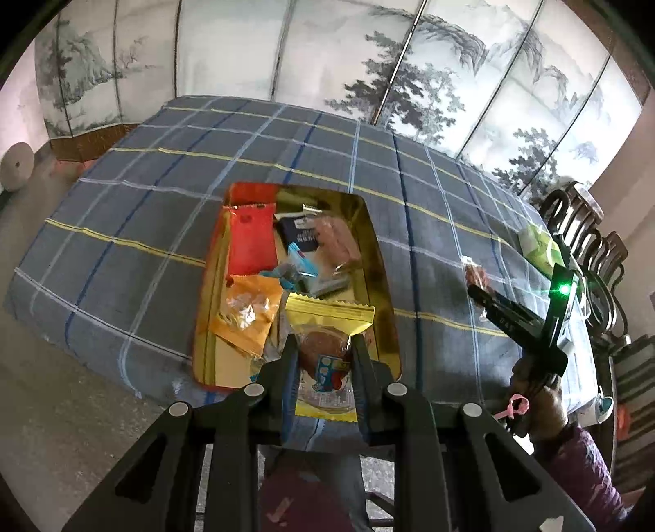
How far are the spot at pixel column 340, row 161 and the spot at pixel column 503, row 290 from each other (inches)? The straight-line distance between the spot at pixel column 340, row 161 and the spot at pixel column 503, row 290 is 15.3 in.
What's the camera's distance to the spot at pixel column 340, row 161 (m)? From the lens, the spot at pixel column 340, row 161 is about 0.450 m away.
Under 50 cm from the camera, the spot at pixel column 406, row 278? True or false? true
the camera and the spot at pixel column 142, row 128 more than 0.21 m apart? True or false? true
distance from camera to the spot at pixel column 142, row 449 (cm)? The spot at pixel column 142, row 449 is at a depth of 4.2 cm.
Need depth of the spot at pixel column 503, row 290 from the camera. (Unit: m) Measured from the camera, the spot at pixel column 503, row 290 is 0.371 m away.
